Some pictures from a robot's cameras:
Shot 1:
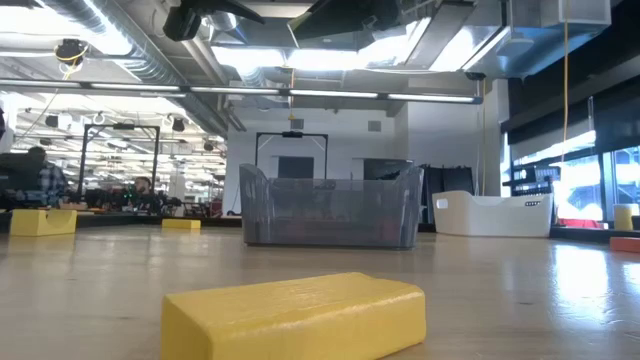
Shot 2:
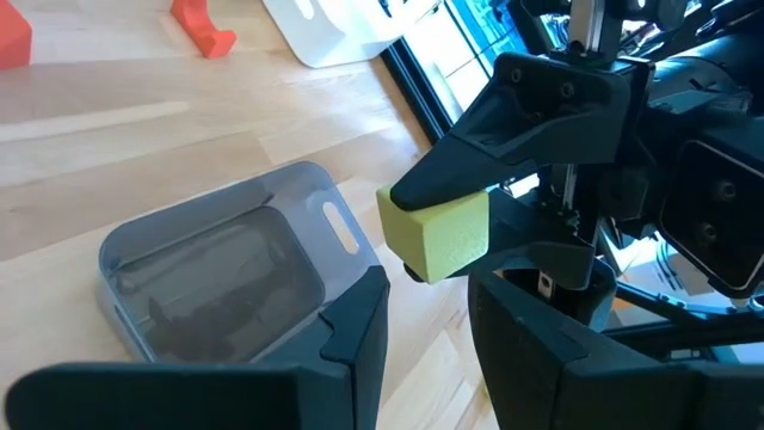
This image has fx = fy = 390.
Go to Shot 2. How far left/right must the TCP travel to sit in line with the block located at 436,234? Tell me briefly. 1 cm to the right.
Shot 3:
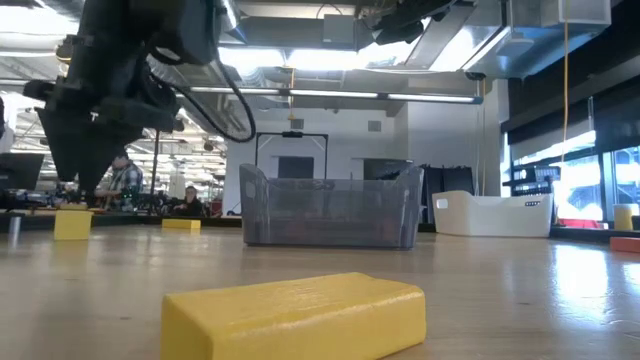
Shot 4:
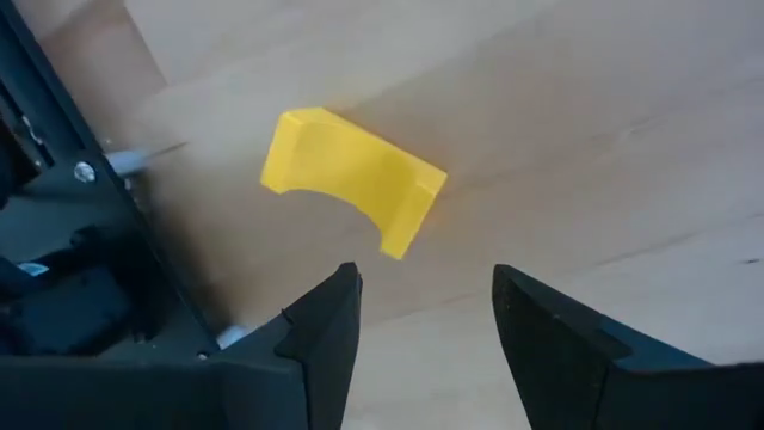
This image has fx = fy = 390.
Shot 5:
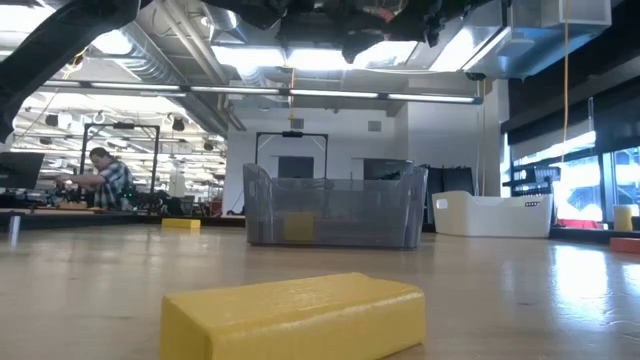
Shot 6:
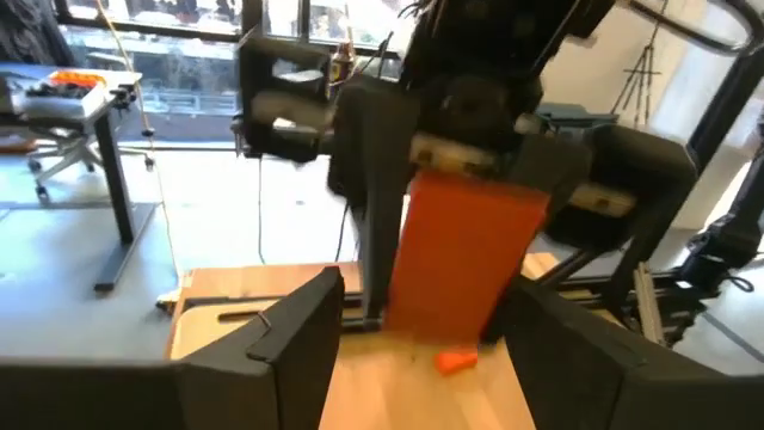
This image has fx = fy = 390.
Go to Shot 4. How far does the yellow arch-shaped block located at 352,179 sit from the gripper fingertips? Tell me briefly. 7 cm, roughly.
